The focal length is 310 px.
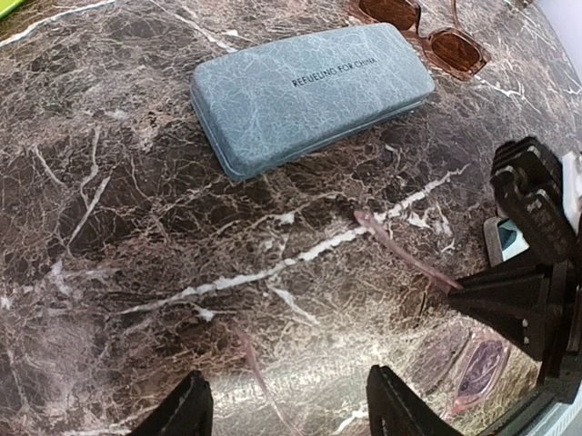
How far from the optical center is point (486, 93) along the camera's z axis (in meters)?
0.27

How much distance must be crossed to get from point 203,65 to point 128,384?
0.582 feet

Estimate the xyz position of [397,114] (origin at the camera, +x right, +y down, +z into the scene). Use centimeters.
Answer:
(8.4, -7.6, 20.9)

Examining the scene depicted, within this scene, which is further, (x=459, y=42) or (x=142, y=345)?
(x=459, y=42)

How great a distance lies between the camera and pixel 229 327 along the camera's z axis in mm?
162

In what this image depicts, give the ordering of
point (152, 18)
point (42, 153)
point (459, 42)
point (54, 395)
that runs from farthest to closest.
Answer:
point (459, 42), point (152, 18), point (42, 153), point (54, 395)

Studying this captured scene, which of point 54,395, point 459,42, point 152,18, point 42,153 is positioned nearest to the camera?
point 54,395

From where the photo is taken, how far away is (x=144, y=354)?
14.7cm

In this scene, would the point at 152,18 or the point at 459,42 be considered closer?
the point at 152,18

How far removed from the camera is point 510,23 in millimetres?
343

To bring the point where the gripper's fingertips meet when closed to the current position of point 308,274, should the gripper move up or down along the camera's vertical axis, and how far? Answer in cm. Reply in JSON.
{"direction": "up", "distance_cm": 2.2}

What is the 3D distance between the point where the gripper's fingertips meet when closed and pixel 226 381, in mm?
80

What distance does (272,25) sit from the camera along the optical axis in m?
0.20

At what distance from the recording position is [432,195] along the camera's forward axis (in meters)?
0.22

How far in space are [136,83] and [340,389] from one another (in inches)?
9.10

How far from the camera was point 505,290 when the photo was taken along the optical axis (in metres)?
0.14

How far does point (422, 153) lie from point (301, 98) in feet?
0.38

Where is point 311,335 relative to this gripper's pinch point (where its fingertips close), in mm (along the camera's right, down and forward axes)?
(14, 14, 81)

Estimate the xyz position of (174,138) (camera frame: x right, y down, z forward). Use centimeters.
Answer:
(-6.4, -4.7, 17.2)

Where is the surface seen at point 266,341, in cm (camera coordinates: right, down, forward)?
(-0.9, 6.8, 16.6)

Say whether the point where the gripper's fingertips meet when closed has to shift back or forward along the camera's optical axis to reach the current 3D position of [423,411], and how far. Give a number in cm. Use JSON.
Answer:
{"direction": "back", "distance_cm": 3.1}

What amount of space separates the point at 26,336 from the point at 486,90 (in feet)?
1.46

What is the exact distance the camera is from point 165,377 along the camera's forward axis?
14.7 cm

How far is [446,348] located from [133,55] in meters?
0.30

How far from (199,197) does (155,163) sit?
3.3cm

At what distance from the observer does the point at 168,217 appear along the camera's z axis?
164 millimetres
